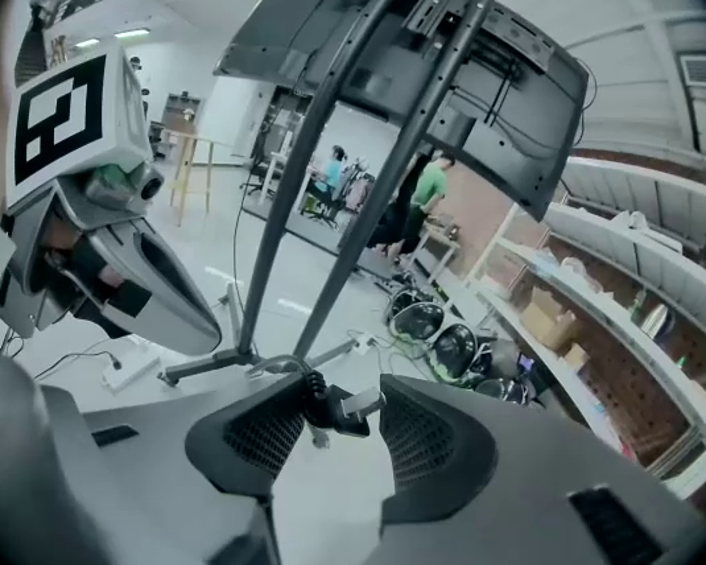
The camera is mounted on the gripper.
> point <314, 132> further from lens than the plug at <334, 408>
yes
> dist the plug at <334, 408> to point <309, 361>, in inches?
30.1 inches
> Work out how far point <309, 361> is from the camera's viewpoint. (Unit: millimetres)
794 millimetres
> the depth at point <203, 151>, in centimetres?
283.5 centimetres
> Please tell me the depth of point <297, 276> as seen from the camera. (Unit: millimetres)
1511 millimetres
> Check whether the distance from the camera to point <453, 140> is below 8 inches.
no
